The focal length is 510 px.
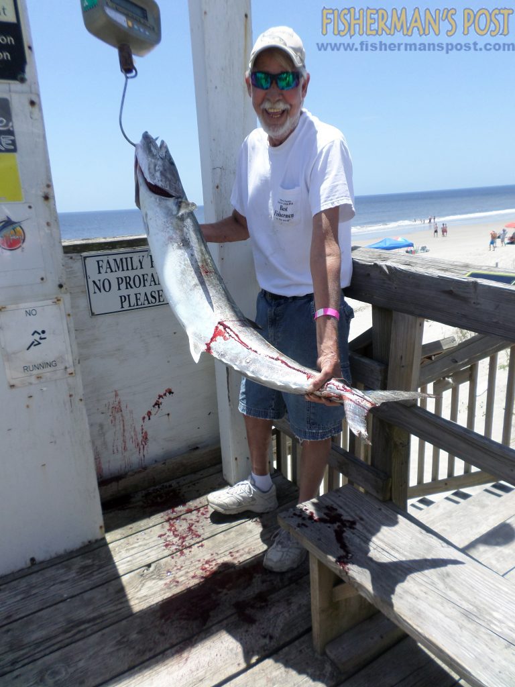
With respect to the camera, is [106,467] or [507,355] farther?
[507,355]

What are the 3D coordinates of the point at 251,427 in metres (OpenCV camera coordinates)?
(-0.03, 0.45, 2.73)

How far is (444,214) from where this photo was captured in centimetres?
6047

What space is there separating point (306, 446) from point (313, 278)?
0.83m

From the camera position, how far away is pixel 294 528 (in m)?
2.02

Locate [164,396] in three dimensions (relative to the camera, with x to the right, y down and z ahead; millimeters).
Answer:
(-572, 324, 3115)

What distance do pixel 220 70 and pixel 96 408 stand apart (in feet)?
6.32

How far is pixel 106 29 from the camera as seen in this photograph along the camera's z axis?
2174mm

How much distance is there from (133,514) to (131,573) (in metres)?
0.48

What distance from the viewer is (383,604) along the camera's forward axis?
166 cm

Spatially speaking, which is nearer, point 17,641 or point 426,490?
point 17,641

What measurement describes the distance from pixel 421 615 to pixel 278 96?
6.39ft

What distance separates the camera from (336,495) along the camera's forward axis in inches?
87.2

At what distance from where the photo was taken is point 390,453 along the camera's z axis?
2.25 m

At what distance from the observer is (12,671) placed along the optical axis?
1.96 metres

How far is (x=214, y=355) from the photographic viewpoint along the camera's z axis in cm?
197

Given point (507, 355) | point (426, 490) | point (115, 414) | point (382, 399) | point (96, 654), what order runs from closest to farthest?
point (382, 399) < point (96, 654) < point (115, 414) < point (426, 490) < point (507, 355)

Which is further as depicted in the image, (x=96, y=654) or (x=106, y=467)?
(x=106, y=467)

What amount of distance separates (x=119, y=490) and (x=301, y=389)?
178cm

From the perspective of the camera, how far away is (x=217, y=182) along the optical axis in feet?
8.69

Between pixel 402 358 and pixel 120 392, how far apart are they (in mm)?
1660

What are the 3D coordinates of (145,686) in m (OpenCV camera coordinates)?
(-0.42, 1.28, 1.88)

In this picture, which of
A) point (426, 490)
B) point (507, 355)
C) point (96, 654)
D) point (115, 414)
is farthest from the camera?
point (507, 355)
